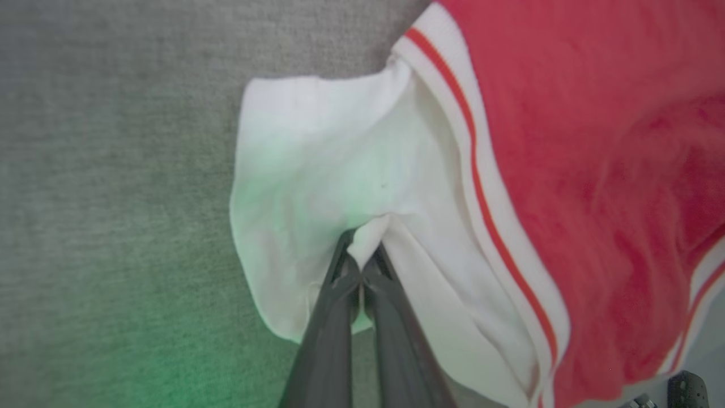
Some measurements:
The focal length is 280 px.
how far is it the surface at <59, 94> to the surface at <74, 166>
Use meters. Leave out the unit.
0.020
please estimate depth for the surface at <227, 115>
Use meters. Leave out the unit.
0.083
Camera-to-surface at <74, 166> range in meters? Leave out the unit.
0.070
